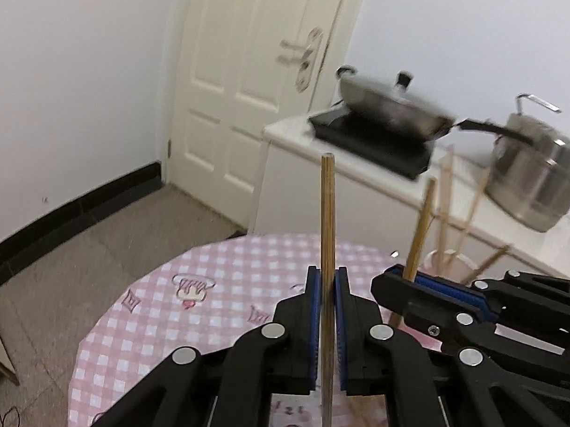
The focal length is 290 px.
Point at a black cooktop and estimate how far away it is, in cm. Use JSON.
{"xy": [402, 155], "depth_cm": 59.5}
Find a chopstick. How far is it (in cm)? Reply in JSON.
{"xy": [446, 165], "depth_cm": 76.6}
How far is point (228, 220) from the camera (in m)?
1.503
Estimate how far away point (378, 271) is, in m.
0.432
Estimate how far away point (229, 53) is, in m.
1.107
